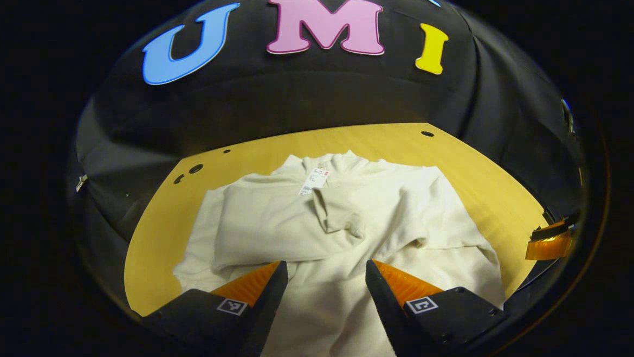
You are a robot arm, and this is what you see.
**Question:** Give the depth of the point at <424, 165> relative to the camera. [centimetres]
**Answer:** 37.5 centimetres

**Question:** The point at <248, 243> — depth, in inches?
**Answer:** 8.2 inches

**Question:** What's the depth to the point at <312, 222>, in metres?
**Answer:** 0.239 metres

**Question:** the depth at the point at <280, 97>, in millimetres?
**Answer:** 478 millimetres

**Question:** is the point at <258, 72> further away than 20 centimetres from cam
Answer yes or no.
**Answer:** Yes

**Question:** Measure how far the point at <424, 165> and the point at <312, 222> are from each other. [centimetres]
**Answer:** 32.7 centimetres

